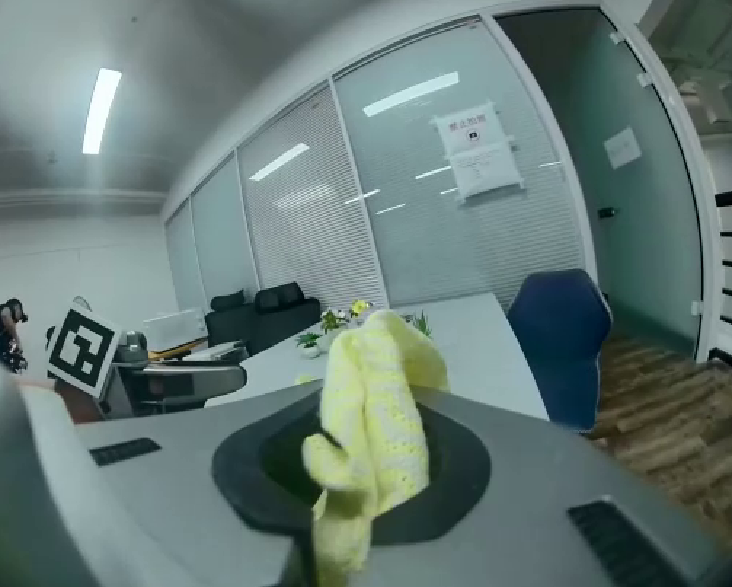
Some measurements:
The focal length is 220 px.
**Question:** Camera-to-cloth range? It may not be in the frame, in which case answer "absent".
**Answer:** The range from the camera to the cloth is 7 centimetres.

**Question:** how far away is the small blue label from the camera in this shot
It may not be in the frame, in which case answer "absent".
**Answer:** absent

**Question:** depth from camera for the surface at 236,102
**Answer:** Along the camera's viewing axis, the surface at 236,102 is 153 centimetres out.

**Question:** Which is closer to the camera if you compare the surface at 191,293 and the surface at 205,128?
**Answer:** Of the surface at 191,293 and the surface at 205,128, nearest the camera position is the surface at 205,128.

